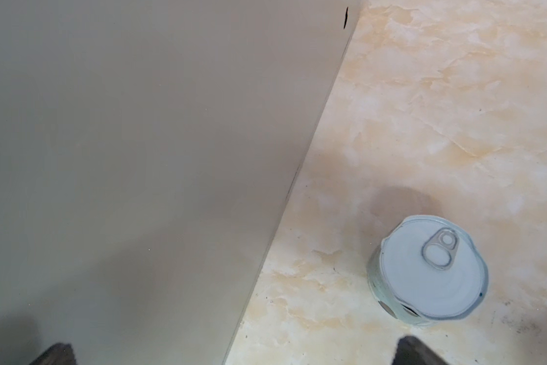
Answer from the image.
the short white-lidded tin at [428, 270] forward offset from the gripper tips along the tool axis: 12.9cm
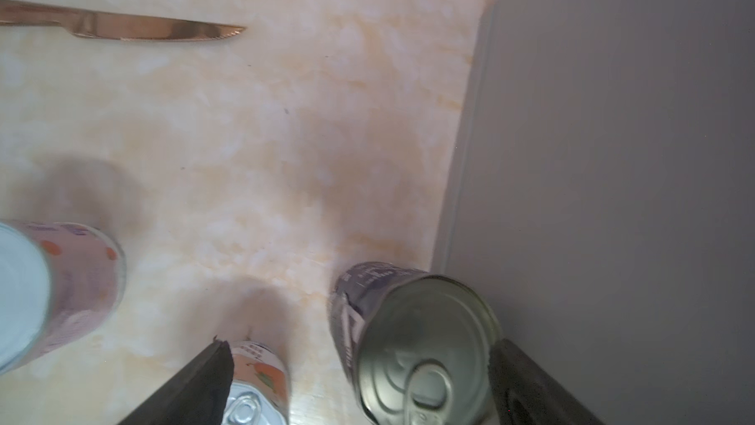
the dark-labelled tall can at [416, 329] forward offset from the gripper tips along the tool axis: 2.8cm
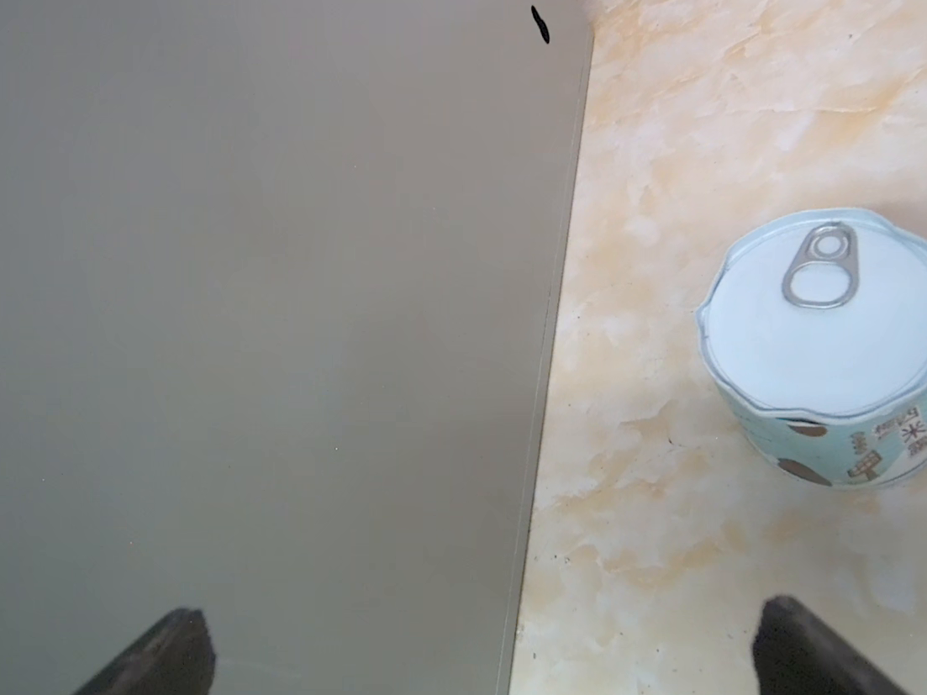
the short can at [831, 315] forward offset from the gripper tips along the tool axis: 9.8cm
